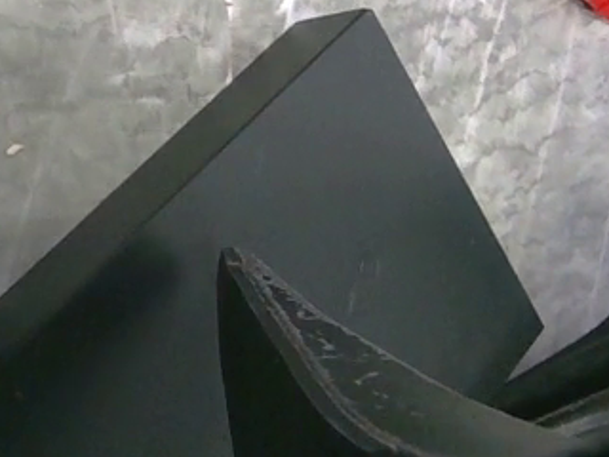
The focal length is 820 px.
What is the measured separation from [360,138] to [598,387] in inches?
3.75

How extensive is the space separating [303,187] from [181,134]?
29 millimetres

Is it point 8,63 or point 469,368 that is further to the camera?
point 469,368

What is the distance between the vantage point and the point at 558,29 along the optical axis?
26.8 centimetres

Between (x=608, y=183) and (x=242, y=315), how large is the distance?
200mm

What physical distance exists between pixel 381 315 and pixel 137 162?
0.209 feet

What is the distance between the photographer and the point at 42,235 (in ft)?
0.539

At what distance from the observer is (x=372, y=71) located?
0.612 feet

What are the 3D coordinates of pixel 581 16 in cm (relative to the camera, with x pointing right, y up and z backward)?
(8.4, 6.7, -27.5)

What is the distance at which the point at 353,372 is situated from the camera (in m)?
0.094

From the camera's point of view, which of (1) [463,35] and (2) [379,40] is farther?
(1) [463,35]

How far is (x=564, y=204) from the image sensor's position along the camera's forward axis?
0.276 m

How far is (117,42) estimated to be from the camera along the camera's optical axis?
0.172 m

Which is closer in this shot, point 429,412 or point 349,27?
point 429,412

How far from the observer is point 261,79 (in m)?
0.181

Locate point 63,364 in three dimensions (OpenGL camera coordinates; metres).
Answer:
(-0.043, -0.024, -0.143)

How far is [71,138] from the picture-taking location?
0.547 ft

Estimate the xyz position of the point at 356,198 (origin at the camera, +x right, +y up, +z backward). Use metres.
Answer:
(0.010, 0.007, -0.186)

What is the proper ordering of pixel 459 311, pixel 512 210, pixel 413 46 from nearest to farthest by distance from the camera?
pixel 459 311, pixel 413 46, pixel 512 210

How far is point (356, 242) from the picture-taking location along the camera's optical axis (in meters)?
0.186

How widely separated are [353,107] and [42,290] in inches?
3.06

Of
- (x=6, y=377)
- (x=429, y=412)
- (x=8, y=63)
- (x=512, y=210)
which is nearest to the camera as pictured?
(x=429, y=412)

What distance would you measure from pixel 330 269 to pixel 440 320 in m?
0.037
